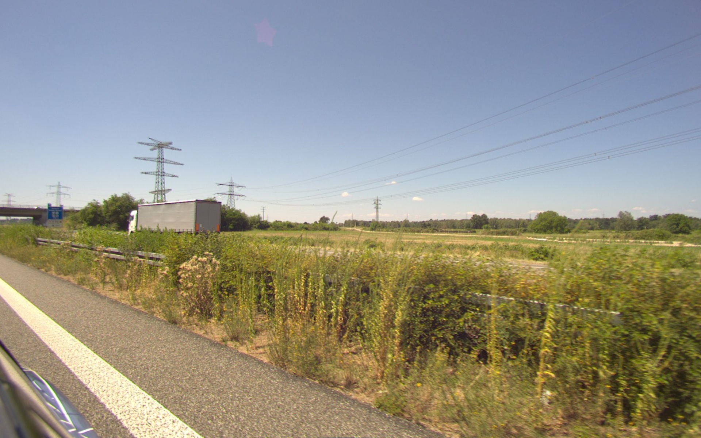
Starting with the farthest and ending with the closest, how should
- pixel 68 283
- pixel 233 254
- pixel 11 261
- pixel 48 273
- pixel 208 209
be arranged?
pixel 208 209 → pixel 11 261 → pixel 48 273 → pixel 68 283 → pixel 233 254

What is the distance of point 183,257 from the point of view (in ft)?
25.3

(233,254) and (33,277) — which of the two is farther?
(33,277)

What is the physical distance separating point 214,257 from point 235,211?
2750 cm

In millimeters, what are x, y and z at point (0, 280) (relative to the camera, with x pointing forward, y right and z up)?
(9756, -9225, -1633)

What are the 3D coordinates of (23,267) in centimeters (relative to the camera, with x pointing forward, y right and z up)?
(1296, -1143, -172)

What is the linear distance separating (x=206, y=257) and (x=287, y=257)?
5.63 feet

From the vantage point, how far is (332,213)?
430 centimetres

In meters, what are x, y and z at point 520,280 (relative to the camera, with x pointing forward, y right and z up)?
(3.68, 1.77, -0.61)

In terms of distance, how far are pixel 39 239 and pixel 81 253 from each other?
371 inches

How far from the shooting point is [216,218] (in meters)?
32.0

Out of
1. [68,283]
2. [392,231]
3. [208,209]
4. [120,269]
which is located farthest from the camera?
[208,209]

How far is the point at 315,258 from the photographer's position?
6.08 meters

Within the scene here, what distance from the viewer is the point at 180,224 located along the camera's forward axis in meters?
34.7

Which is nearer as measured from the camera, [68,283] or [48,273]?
[68,283]

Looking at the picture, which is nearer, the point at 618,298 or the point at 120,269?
the point at 618,298

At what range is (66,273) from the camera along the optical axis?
10.5 meters

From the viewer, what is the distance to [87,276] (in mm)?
10306

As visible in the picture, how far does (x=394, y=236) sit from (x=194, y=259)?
530 cm

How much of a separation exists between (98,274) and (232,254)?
21.2 feet

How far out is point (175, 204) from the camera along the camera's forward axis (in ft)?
117

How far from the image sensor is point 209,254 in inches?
272

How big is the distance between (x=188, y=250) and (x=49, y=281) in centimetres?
487
